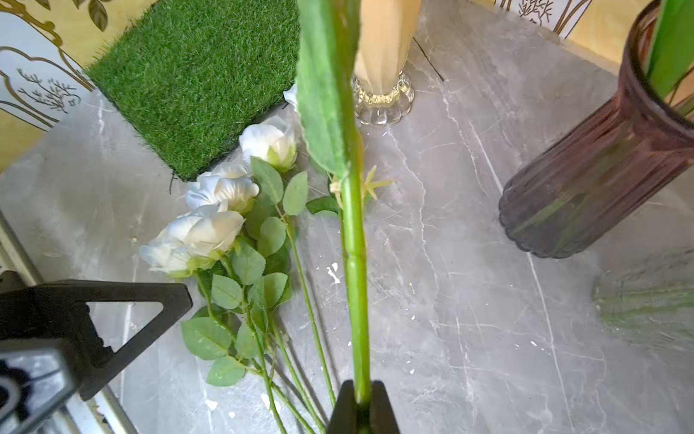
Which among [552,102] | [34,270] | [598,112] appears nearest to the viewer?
[598,112]

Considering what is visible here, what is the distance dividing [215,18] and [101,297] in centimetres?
50.3

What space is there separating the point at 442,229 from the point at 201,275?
0.291m

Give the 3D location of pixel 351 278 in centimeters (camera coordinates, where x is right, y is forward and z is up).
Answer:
(0.1, 7.2, -1.5)

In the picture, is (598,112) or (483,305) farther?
(483,305)

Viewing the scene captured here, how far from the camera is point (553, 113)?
37.7 centimetres

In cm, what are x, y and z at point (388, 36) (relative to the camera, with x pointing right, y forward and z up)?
(4.0, 28.2, 16.0)

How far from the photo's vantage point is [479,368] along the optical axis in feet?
0.959

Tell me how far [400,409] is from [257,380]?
0.534 feet

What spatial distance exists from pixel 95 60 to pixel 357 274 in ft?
2.254

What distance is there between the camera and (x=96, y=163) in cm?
46.0

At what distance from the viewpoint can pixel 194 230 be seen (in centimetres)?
30.0

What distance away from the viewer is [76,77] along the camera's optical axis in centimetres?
52.2

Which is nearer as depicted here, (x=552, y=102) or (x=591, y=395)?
(x=591, y=395)

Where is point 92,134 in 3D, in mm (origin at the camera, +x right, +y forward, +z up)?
(-407, 481, 122)

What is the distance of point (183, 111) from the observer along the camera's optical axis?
0.460 meters

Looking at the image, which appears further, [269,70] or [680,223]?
[269,70]

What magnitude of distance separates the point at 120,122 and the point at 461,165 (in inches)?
20.81

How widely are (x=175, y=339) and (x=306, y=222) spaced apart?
0.680 feet

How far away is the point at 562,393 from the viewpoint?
274 mm

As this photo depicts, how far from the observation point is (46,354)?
0.088 m

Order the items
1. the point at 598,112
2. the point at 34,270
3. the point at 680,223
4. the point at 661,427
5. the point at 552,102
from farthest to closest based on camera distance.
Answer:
the point at 34,270
the point at 552,102
the point at 680,223
the point at 661,427
the point at 598,112

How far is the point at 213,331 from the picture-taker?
32.9cm
